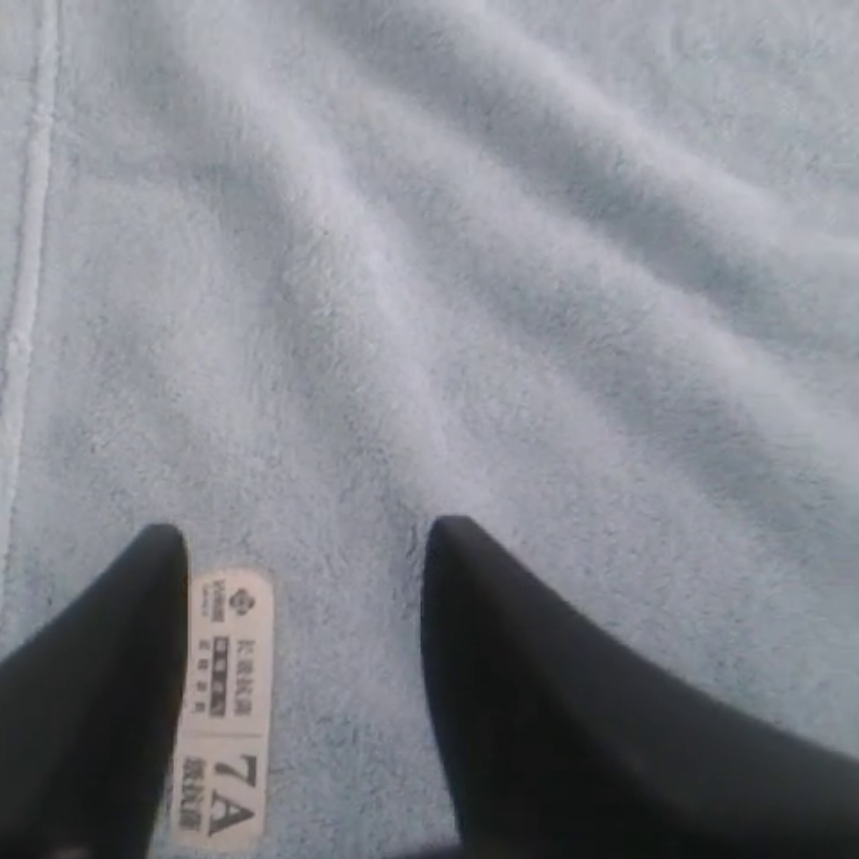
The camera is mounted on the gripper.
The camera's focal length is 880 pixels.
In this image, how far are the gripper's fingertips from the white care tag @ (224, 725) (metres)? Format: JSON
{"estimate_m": 0.103}
